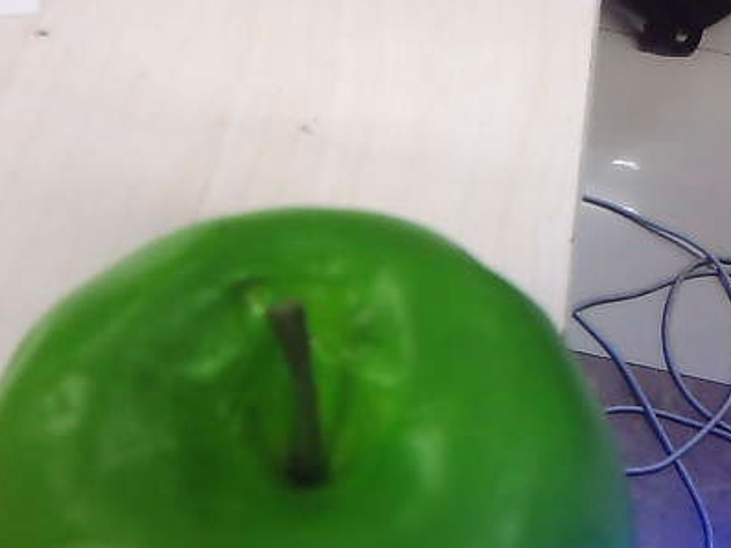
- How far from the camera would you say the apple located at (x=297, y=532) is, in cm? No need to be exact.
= 8
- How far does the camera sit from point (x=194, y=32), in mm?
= 208
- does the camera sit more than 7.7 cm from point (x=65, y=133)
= yep
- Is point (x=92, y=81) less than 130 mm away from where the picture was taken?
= nope
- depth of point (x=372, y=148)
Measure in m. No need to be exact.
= 0.19
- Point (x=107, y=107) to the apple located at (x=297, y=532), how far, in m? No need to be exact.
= 0.14
